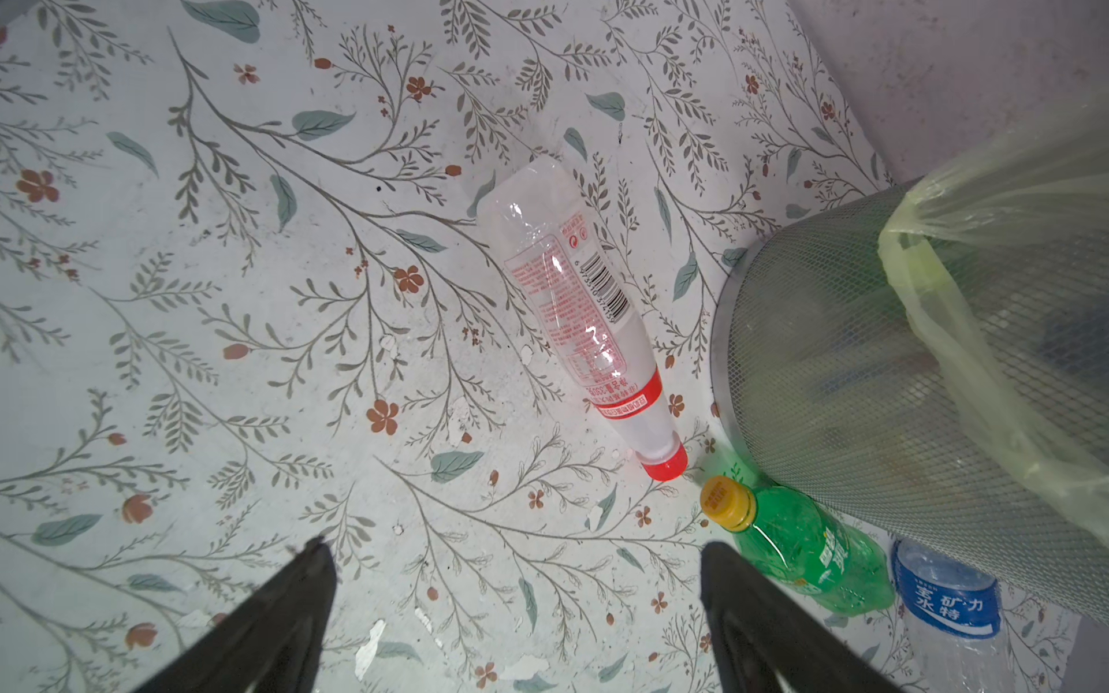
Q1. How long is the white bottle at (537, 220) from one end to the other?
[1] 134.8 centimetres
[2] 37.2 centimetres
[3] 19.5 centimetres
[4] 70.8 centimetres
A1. 3

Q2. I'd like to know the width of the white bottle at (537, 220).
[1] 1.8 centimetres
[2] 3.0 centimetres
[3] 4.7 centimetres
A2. 3

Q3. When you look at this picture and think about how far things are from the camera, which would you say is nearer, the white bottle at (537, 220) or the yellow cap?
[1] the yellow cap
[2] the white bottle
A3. 2

